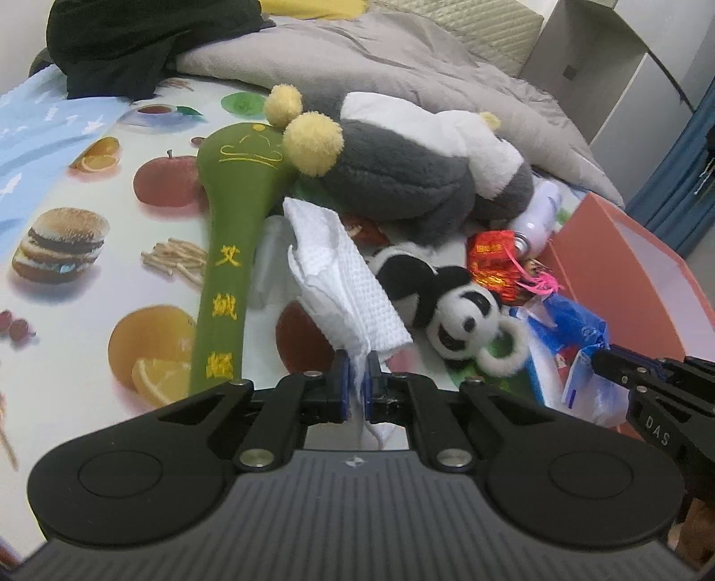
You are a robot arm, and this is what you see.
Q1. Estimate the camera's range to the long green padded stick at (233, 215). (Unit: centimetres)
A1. The depth is 22.8 cm.

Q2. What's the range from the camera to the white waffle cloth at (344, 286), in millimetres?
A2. It's about 164 mm away.

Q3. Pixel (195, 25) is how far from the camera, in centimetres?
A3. Looks like 39.7 cm.

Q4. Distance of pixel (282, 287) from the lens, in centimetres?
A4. 24.8 cm, roughly.

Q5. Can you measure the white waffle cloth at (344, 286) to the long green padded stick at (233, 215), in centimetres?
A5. I get 11.7 cm.

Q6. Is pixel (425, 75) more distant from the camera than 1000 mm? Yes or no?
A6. No

